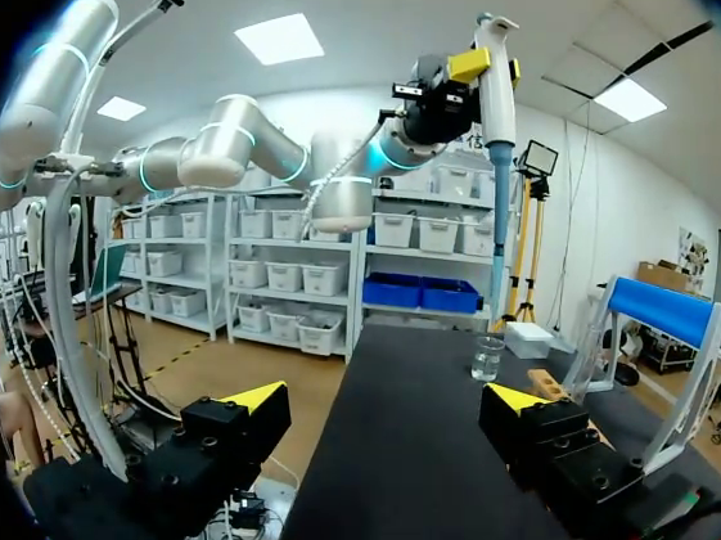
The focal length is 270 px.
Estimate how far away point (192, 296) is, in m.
2.339
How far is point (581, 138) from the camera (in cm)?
208.3
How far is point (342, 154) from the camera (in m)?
0.368
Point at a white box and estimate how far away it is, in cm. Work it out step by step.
Location: (437, 232)
Edge pixels: (436, 251), (439, 219)
Size in the image = √((439 − 436)² + (251 − 219)²) = 32 px
Actual size ≈ 22.6 cm
Depth = focal length × actual size ÷ size in the image = 270 × 22.6 ÷ 32 = 190.7 cm
